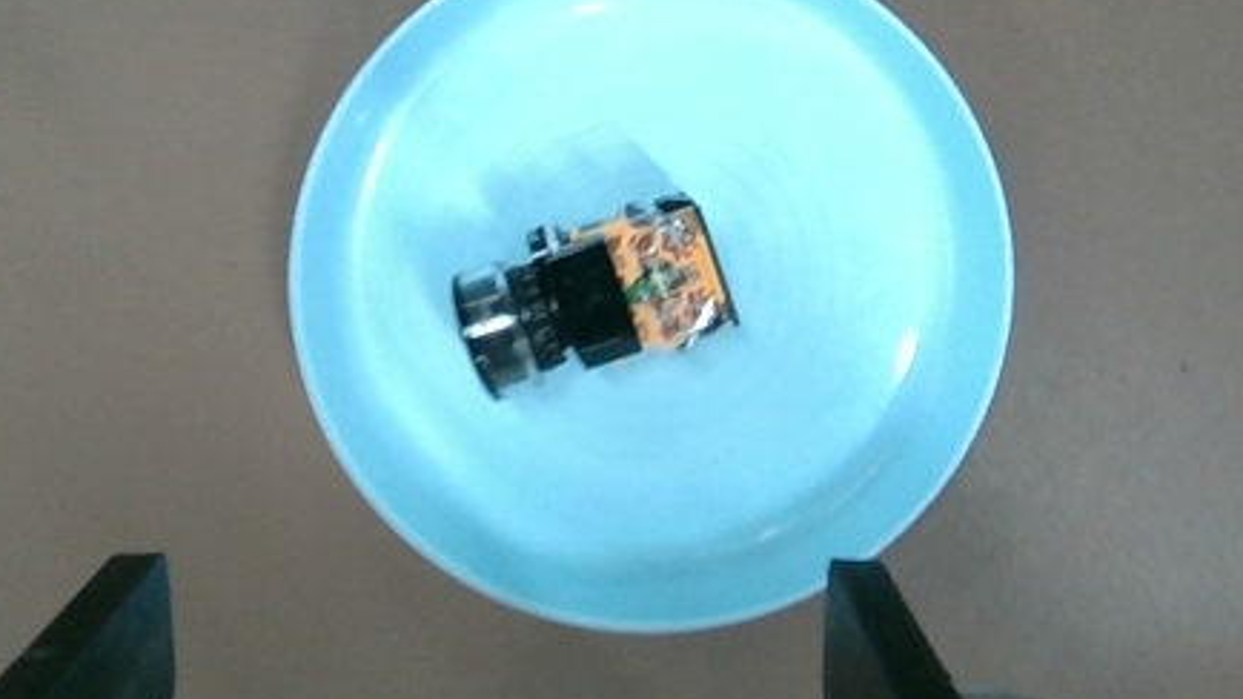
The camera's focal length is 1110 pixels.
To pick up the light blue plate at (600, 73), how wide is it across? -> Approximately 18.8 cm
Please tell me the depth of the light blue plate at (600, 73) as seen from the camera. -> Approximately 29.7 cm
